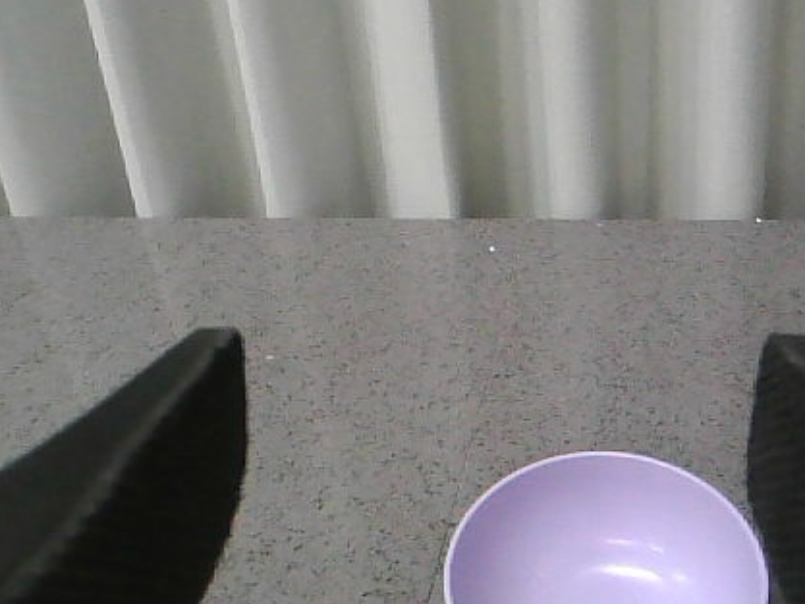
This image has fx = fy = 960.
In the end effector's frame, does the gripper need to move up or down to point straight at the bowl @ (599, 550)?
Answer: down
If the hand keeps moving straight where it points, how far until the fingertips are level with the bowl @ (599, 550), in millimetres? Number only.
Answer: 258
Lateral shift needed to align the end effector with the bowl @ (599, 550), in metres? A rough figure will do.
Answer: 0.05 to the right
